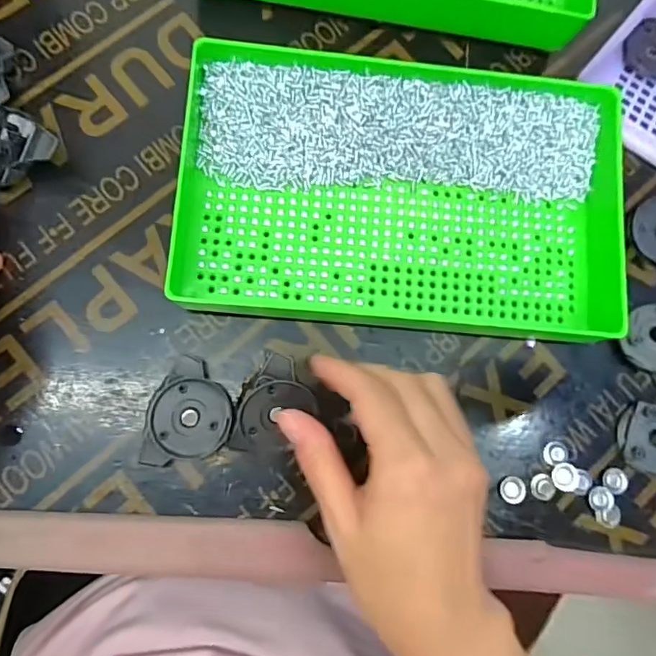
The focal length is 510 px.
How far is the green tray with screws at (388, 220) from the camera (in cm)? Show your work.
Edge pixels: (177, 179), (625, 232)
Real size ≈ 26.1 cm
Size in the image = √((625 - 177)² + (232 - 179)²) = 451 px
Distance from the camera = focal length × real size / size in the image = 510 × 26.1 / 451 = 29.5 cm
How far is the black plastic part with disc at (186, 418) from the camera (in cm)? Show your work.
Edge pixels: (186, 356), (186, 460)
Real size ≈ 5.5 cm
Size in the image = 460 - 356 = 104 px
Distance from the camera = focal length × real size / size in the image = 510 × 5.5 / 104 = 27.0 cm
